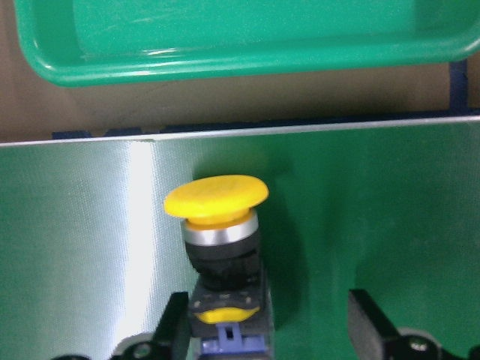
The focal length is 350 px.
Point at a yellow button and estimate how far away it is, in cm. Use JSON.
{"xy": [215, 200], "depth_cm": 12.9}
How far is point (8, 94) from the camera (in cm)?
22.2
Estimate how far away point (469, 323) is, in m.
0.153
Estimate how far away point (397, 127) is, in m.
0.141
